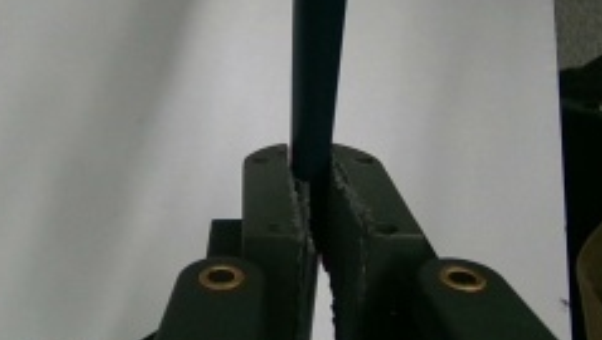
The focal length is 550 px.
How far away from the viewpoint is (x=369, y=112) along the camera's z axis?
0.21 m

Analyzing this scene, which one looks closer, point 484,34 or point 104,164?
point 104,164

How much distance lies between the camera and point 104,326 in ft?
0.55

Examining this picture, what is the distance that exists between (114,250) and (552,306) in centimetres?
14.4

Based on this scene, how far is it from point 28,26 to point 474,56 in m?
0.18

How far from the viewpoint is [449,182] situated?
0.653 feet

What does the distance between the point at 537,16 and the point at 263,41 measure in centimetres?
11.6

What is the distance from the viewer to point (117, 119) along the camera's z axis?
0.20 metres

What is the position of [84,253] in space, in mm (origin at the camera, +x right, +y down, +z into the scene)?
(-71, 27, 176)

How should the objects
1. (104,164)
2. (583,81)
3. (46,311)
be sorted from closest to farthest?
(46,311)
(104,164)
(583,81)

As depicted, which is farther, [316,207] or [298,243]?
[316,207]

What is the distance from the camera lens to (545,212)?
198 mm

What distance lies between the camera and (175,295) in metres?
0.07

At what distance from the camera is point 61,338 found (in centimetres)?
16.4

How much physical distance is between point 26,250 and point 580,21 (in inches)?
47.01

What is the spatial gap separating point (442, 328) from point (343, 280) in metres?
0.03

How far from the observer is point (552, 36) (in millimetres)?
231

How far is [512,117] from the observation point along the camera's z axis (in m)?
0.21

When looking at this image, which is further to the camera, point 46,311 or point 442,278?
point 46,311

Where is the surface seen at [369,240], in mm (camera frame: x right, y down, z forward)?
(10, 10, 80)

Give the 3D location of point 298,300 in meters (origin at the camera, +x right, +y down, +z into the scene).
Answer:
(-0.001, 0.019, 0.081)

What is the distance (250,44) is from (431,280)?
0.16 m

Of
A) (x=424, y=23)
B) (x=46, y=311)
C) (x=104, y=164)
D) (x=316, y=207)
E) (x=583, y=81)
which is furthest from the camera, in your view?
(x=583, y=81)
